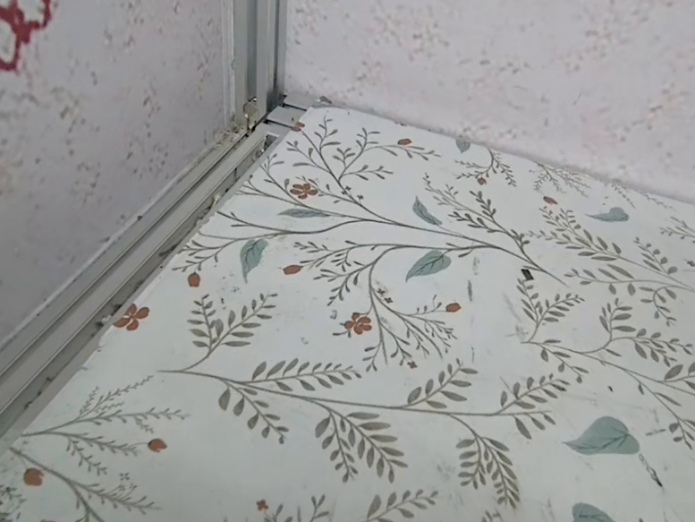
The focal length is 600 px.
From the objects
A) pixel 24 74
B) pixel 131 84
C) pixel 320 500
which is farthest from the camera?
pixel 131 84

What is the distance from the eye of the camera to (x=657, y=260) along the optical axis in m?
0.341

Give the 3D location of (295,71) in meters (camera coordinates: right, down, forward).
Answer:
(-0.043, -0.142, 0.491)

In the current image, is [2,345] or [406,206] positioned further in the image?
[406,206]

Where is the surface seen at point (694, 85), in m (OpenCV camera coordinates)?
(0.222, -0.104, 0.393)

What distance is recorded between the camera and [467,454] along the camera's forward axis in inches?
9.51

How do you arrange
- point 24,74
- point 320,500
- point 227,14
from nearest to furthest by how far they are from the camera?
1. point 320,500
2. point 24,74
3. point 227,14

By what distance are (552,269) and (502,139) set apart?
0.468ft

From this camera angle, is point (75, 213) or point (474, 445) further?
point (75, 213)

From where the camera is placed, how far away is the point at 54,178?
317 millimetres

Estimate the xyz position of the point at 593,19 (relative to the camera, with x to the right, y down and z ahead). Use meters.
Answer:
(0.157, -0.145, 0.395)

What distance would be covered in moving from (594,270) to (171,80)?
0.278 m

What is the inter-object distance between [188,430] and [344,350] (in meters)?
0.077

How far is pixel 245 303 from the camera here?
29.2cm

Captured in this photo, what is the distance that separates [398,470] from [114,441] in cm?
11.0

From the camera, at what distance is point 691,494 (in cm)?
23.6

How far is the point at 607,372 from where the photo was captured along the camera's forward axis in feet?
0.912

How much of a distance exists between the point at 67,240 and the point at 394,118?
25.9cm

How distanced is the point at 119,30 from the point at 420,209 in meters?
0.193

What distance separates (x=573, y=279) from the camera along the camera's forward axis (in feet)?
1.061

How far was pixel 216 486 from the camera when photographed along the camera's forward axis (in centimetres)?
22.1

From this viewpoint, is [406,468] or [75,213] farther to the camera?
[75,213]

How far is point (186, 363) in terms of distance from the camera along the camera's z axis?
262mm
